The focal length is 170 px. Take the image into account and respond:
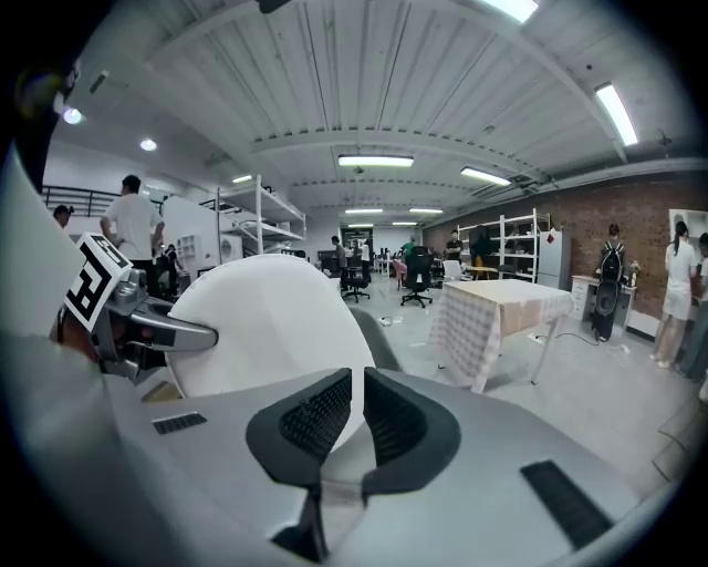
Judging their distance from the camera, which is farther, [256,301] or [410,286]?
[410,286]

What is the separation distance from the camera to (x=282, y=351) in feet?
0.610

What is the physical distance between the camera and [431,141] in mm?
2090

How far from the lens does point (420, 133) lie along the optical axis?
2021 millimetres

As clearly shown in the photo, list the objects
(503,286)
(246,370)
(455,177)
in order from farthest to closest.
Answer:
(455,177) → (503,286) → (246,370)

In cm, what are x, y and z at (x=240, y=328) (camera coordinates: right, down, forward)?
(-14.8, 5.5, 18.0)

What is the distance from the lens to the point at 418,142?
209.0 centimetres

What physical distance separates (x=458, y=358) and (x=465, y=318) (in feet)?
0.991

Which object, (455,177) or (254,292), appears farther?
(455,177)

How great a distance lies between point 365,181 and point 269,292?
4.476 m

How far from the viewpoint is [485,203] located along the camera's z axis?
422.6 centimetres

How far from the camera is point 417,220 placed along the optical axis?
5626 millimetres

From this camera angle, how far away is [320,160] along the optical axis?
9.092 ft

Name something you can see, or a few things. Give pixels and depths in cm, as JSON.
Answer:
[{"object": "cushion", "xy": [267, 333], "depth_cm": 18.8}]

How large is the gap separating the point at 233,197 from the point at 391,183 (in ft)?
12.088

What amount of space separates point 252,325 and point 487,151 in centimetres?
403.0

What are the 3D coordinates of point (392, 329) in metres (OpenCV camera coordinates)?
(0.467, 0.648, 2.315)

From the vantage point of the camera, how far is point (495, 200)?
384.5 cm
